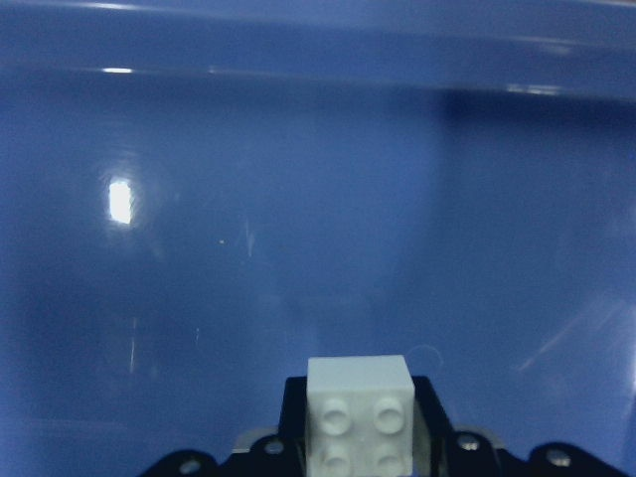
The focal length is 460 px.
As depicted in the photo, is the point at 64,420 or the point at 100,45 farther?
the point at 64,420

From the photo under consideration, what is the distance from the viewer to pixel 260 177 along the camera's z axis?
17.1cm

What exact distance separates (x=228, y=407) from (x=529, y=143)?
0.157 metres

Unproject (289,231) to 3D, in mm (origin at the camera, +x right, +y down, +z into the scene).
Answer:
(-12, -4, 175)

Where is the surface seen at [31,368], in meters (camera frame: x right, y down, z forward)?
(-0.111, 0.049, 0.176)

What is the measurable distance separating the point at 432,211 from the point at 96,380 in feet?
0.479

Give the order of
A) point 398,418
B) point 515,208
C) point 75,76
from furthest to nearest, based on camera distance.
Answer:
point 515,208
point 75,76
point 398,418

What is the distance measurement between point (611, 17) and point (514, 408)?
0.151 meters

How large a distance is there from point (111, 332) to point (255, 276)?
2.33 inches

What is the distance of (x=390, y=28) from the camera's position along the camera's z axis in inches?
5.87

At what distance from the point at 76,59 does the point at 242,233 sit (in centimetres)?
8.2

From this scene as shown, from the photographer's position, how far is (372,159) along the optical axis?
0.172m

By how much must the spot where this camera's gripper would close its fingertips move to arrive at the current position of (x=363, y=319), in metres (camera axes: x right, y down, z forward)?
(0.004, -0.026, 0.023)

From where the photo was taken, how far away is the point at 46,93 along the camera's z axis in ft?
0.525

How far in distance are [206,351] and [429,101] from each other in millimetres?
128

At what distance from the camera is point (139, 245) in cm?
17.1

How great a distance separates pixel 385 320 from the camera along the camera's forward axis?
184 mm

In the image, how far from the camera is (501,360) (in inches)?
7.51

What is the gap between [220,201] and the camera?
171mm

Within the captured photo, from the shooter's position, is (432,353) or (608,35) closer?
(608,35)

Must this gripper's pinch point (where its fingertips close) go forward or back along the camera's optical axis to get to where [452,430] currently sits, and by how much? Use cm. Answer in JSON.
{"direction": "back", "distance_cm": 4.0}

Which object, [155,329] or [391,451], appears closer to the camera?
[391,451]

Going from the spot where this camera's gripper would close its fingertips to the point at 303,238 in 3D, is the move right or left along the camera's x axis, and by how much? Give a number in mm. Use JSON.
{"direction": "left", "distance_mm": 19}

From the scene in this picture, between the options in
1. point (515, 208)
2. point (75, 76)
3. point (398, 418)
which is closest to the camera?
point (398, 418)

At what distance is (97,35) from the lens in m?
0.146

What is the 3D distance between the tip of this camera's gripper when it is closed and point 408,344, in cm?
3.8

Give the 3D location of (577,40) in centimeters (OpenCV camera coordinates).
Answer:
(8.5, -6.6, 15.1)
